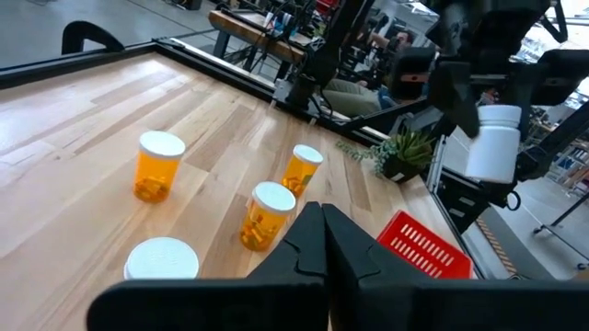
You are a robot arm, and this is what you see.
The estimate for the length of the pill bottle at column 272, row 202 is 0.077 metres.
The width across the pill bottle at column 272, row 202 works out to 0.042 metres.
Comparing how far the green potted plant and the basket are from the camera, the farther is the green potted plant.
